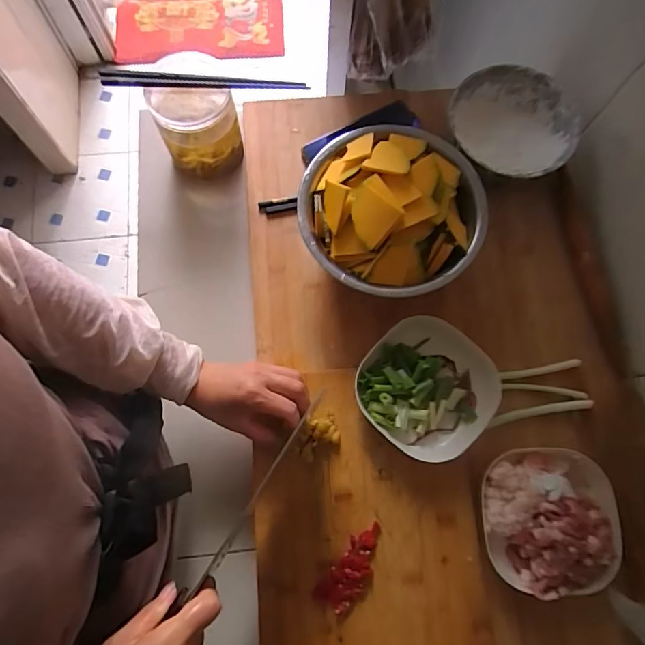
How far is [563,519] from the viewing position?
1.547ft

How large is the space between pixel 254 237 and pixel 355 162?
6.58 inches

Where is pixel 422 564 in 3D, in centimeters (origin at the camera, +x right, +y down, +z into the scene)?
(10.5, 25.6, 48.3)

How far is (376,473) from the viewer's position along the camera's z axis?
1.668ft

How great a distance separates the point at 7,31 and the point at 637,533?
182.3cm

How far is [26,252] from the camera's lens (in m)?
0.365

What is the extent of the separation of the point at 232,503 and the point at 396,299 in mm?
310

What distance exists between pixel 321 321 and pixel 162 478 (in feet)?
0.830

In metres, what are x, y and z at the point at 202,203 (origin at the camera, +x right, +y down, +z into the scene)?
(-0.184, -0.181, 0.700)

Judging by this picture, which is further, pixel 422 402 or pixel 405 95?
pixel 405 95

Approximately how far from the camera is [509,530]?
48.5 cm

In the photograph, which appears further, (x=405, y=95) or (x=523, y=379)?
(x=405, y=95)

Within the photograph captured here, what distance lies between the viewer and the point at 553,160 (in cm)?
58.2

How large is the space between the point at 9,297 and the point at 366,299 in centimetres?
37.2

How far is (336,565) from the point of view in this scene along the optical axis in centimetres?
47.6

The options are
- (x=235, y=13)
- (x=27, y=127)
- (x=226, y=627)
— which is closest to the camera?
(x=226, y=627)

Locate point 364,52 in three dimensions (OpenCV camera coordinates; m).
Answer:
(0.063, -0.406, 0.694)

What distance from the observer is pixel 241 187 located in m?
0.691

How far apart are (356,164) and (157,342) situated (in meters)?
0.284

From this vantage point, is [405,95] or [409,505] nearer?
[409,505]

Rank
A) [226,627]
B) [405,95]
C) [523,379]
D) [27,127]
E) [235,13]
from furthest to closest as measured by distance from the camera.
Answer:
[235,13] → [27,127] → [405,95] → [523,379] → [226,627]

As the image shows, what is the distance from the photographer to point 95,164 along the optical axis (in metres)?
1.517

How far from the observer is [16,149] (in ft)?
4.726
